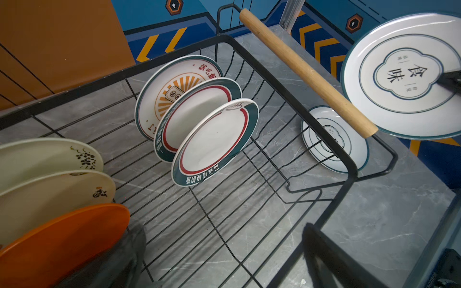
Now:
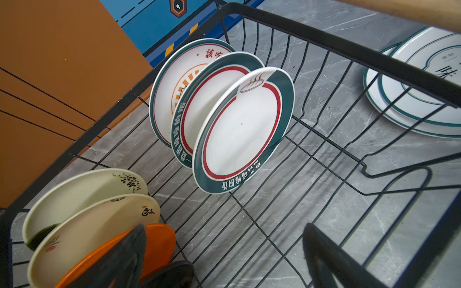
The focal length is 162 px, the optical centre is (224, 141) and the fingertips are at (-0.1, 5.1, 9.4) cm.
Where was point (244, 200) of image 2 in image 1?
[199, 196]
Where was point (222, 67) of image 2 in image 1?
[214, 85]
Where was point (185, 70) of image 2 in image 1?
[179, 73]
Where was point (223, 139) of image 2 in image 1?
[200, 142]
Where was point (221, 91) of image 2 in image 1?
[206, 102]
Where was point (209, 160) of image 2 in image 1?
[184, 156]
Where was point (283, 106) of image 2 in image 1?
[247, 127]
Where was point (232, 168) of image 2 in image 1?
[197, 166]
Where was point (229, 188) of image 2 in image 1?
[191, 183]
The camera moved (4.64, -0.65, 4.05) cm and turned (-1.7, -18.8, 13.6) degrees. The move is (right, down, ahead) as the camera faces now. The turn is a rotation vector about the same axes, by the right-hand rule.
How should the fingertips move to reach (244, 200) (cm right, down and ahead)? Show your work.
In image 1: (199, 196)
Lens distortion: small
With the camera's turn undone = (199, 196) rotated by (1.7, 18.8, -13.6) degrees = (265, 190)
Shift in x = 265 - 244 = 21 px
Pixels from centre = 265 - 224 = 41 px
Depth = (focal length * move right - pixels from centre * move ahead) / shift = (162 * 4.64 - 41 * 4.05) / 21 = (751.68 - 166.05) / 21 = 585.63 / 21 = 27.9 cm
Right of the camera: about 3.4 cm
Down from the camera: about 9.5 cm
Offset = (right, down, depth) - fingertips = (3.4, 9.5, 27.9) - (-0.1, 5.1, 9.4) = (3.5, 4.4, 18.5) cm
Is that point where the fingertips would close? no
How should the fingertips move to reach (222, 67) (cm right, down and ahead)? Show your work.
In image 1: (214, 85)
Lens distortion: small
With the camera's turn undone = (214, 85) rotated by (1.7, 18.8, -13.6) degrees = (254, 76)
Shift in x = 254 - 222 = 32 px
Pixels from centre = 254 - 224 = 30 px
Depth = (focal length * move right - pixels from centre * move ahead) / shift = (162 * 4.64 - 30 * 4.05) / 32 = (751.68 - 121.5) / 32 = 630.18 / 32 = 19.7 cm
Right of the camera: about -0.2 cm
Down from the camera: about -8.4 cm
Offset = (right, down, depth) - fingertips = (-0.2, -8.4, 19.7) - (-0.1, 5.1, 9.4) = (-0.1, -13.5, 10.3) cm
Is that point where the fingertips would close? no
